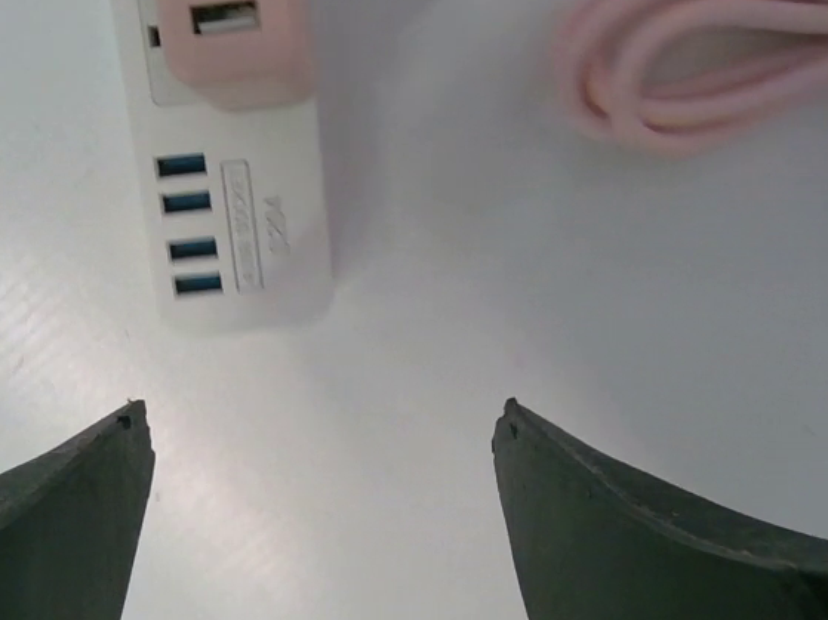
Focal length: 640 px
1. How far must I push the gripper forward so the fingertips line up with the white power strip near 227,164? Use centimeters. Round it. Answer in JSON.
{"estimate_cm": 6}
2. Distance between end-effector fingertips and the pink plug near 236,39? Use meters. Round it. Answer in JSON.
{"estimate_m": 0.08}
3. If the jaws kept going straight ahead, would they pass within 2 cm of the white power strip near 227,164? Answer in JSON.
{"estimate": false}
